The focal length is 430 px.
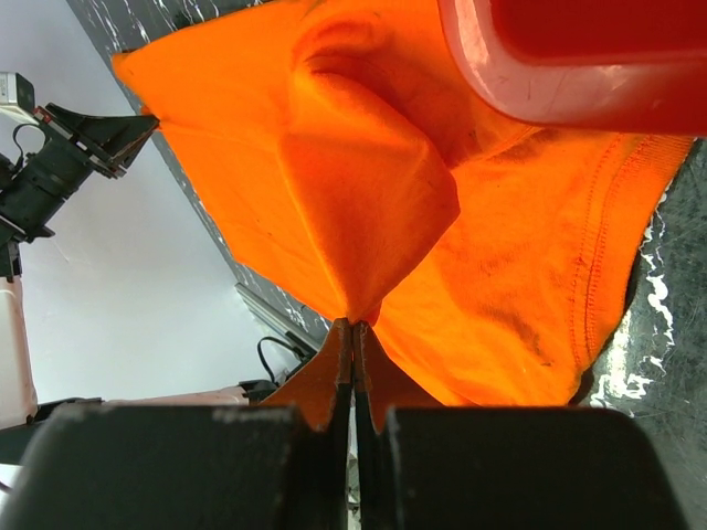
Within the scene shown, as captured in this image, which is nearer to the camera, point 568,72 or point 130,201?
point 568,72

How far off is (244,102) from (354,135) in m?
0.207

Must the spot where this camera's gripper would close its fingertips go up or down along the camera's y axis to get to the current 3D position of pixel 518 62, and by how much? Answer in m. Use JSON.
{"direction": "up", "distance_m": 0.058}

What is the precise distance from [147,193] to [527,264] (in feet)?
2.318

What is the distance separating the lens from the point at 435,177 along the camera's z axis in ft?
0.563

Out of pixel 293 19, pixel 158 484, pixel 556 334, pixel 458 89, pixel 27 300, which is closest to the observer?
pixel 158 484

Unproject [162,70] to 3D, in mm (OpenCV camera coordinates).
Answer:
(-195, -199, 428)

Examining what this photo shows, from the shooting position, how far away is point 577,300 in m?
0.197

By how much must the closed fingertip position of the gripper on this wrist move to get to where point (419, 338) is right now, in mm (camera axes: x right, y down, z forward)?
(54, 39, 221)

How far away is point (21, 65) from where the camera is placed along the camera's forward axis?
0.596 m

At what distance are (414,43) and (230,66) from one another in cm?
19.8

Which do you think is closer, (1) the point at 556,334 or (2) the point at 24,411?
(1) the point at 556,334

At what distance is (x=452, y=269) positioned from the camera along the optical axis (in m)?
0.258

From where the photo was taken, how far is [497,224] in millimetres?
214

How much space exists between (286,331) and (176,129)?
1.292 feet

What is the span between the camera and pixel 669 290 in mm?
173

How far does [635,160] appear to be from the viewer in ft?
0.485

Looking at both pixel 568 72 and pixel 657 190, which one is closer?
pixel 568 72

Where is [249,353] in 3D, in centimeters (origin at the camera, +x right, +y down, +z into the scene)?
(-25.6, 19.8, 101.6)

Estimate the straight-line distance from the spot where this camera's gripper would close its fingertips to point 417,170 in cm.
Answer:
6.6

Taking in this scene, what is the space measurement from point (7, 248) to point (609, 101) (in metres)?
0.623

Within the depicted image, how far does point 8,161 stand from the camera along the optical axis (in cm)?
51.0

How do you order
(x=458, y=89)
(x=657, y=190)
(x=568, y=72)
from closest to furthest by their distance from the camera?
(x=568, y=72) < (x=657, y=190) < (x=458, y=89)

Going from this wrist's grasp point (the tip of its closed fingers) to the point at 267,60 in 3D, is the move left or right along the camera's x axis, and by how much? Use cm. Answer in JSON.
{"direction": "left", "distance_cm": 5.8}

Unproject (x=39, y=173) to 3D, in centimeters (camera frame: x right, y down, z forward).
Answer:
(-38.0, -11.4, 51.0)

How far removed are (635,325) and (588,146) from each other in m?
0.092

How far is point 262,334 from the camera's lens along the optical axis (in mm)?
982
